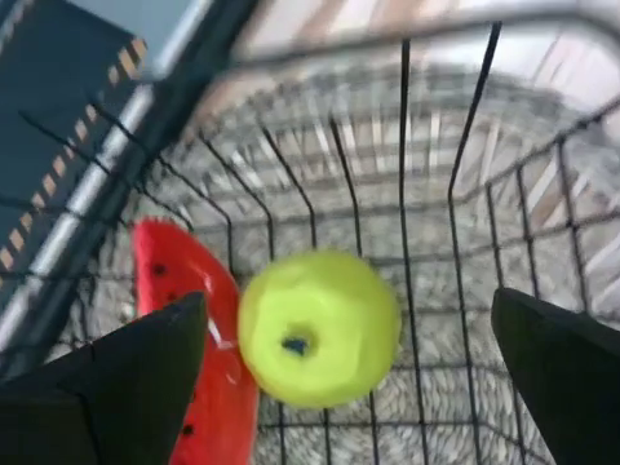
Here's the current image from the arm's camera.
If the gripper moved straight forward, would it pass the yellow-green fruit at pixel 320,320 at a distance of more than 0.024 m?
yes
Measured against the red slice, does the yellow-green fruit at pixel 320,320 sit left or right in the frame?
right
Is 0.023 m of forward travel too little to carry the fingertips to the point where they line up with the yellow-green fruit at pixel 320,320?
yes
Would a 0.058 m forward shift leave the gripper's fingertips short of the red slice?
yes
